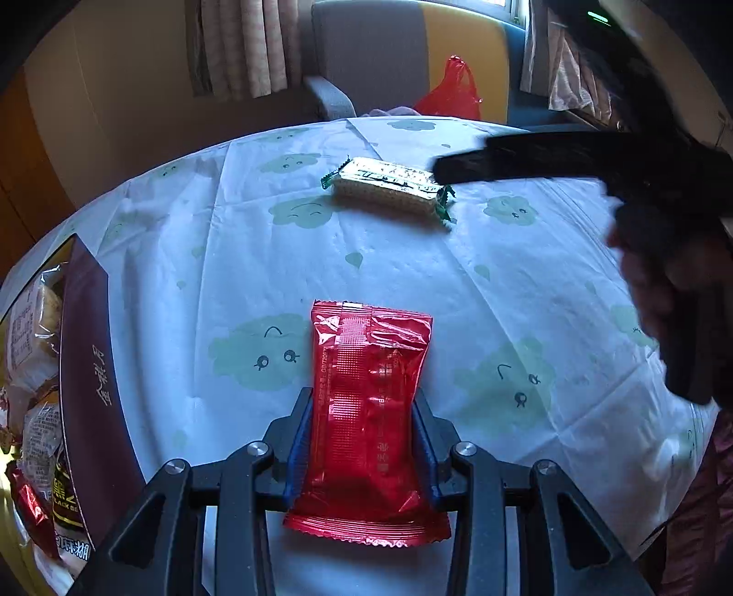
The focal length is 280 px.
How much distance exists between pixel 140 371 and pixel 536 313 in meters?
0.245

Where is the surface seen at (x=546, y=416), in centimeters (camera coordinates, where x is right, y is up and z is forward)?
(9.6, -5.0, 11.6)

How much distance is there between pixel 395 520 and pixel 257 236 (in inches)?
7.64

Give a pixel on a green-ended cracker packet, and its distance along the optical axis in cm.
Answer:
(390, 184), 20.4 cm

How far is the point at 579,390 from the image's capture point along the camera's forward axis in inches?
4.80

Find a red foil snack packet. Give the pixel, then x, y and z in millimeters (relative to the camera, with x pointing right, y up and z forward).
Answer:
[371, 349], at (4, -11, 110)

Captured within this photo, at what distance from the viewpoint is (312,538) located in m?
0.090

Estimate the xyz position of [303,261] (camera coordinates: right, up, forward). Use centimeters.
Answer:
(-3.7, 3.8, 17.7)

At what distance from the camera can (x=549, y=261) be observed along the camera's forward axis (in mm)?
181

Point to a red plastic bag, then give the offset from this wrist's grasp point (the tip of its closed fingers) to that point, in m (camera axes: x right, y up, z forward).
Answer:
(451, 92), offset (0.225, 0.592, 0.363)

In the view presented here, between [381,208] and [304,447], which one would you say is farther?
[381,208]

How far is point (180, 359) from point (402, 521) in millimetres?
134

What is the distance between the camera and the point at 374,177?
208mm

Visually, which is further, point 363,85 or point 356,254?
point 363,85

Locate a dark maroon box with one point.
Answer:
(87,344)

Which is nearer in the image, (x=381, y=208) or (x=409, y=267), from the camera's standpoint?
(x=409, y=267)

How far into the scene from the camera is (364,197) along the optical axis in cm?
21.3

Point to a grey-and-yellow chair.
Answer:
(367, 55)

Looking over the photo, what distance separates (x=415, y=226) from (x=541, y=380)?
13.6 cm

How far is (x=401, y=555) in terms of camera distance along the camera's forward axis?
8.6 centimetres

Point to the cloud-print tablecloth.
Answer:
(481, 294)

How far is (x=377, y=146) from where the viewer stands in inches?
10.90

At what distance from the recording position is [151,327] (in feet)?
0.463
